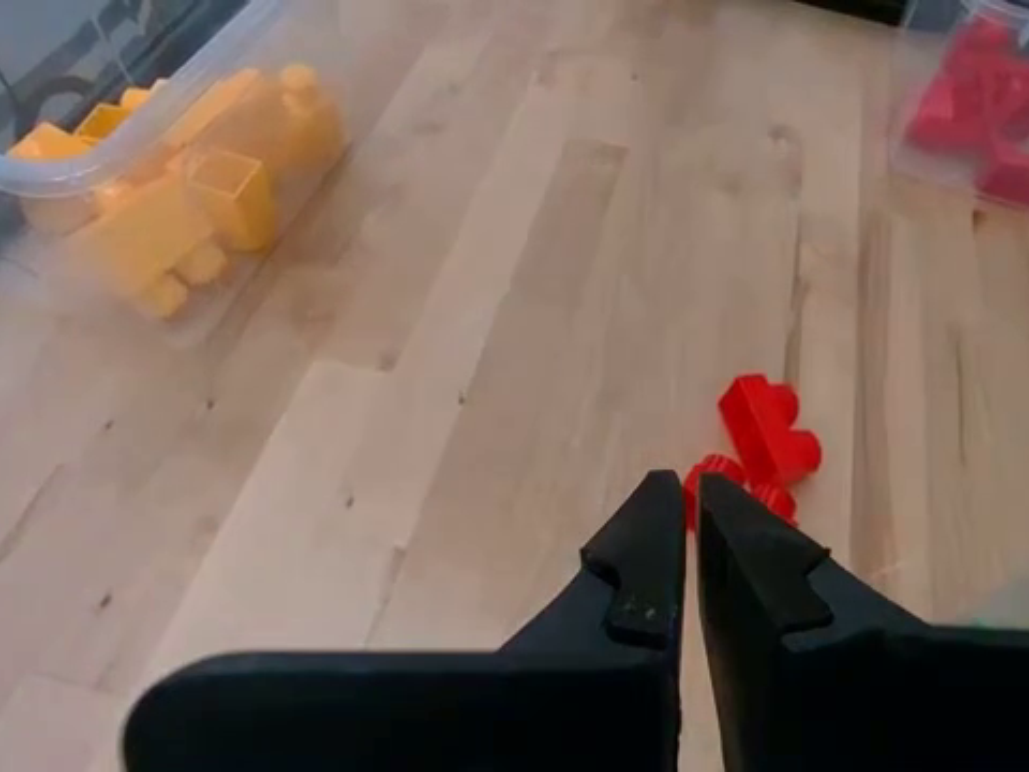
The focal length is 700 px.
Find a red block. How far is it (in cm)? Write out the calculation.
Pixel: (759, 406)
Edge pixels: (744, 377), (794, 481)
Apparent size = sqrt((794 - 744)**2 + (481 - 377)**2) = 115 px
Physical size ~ 6.7 cm
Distance from the camera = focal length * physical size / apparent size = 700 * 6.7 / 115 = 40.8 cm
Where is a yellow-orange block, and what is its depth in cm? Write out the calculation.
Pixel: (232, 183)
Edge pixels: (232, 153), (232, 247)
Apparent size = 247 - 153 = 94 px
Physical size ~ 5.7 cm
Distance from the camera = focal length * physical size / apparent size = 700 * 5.7 / 94 = 42.4 cm
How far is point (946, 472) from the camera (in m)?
0.429
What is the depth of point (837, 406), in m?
0.444
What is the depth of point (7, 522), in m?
0.344
